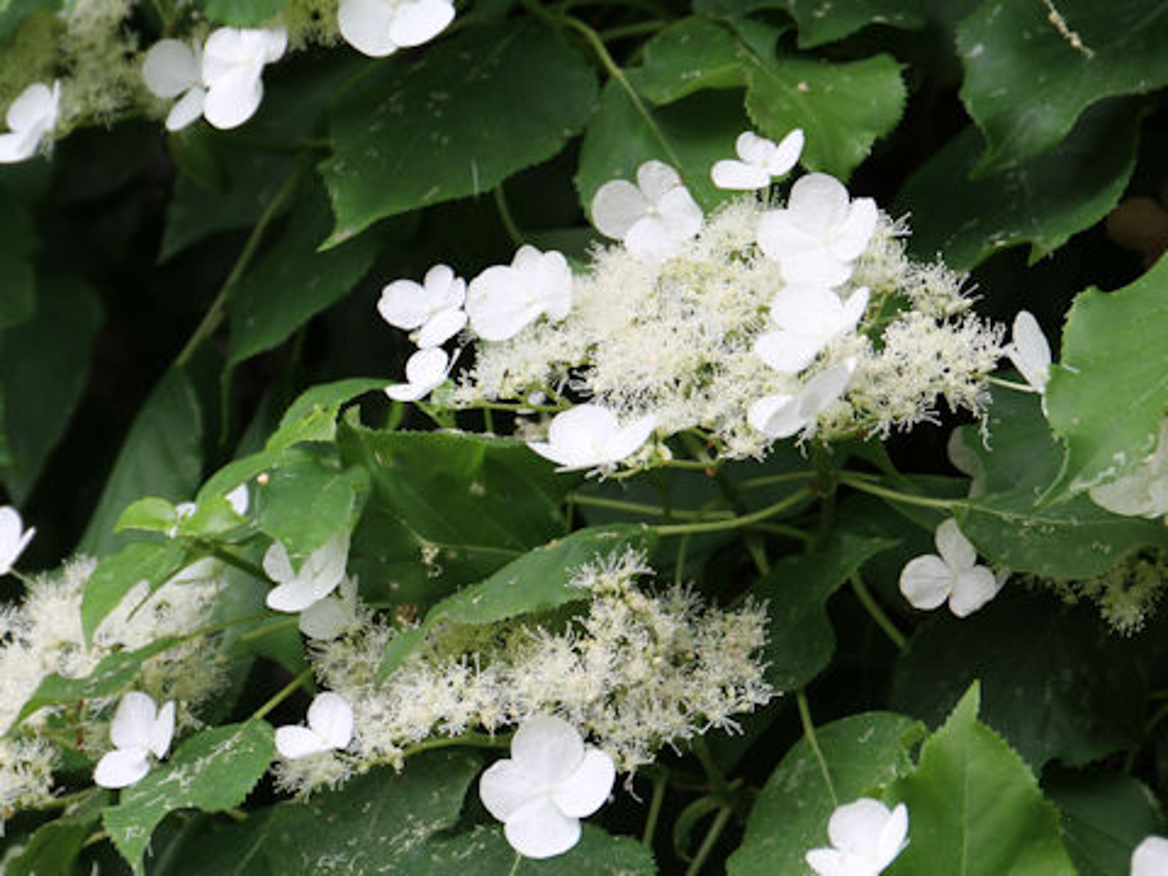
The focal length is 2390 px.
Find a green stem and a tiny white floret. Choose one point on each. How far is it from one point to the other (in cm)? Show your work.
Green stem: at (736, 519), depth ≈ 61.2 cm
Tiny white floret: at (546, 787), depth ≈ 55.2 cm
Difference across the image ≈ 7.6 cm
Depth difference = 61.2 - 55.2 = 6.0 cm
Total distance = sqrt(difference across the image^2 + depth difference^2) = sqrt(7.6^2 + 6.0^2) = 9.7 cm
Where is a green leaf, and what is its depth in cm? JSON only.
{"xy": [453, 122], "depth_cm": 70.7}
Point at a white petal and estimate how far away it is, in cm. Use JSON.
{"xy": [541, 830], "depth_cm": 54.7}
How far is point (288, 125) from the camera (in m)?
0.830
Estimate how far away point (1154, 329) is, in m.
0.539
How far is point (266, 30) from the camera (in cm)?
67.9
